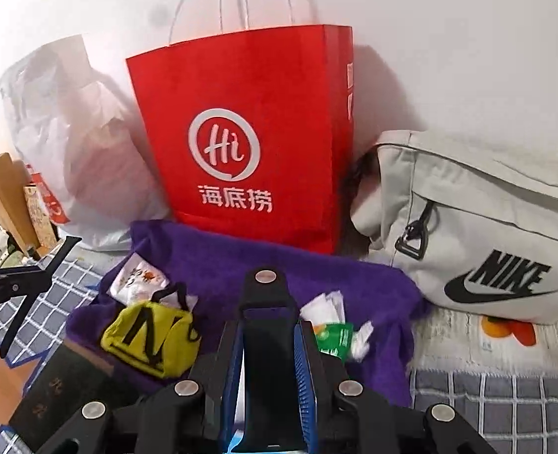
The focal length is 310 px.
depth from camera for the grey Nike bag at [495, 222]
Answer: 239 millimeters.
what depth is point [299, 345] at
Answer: 101 millimeters.
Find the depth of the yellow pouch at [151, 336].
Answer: 285 millimeters.
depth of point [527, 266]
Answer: 232 millimeters.
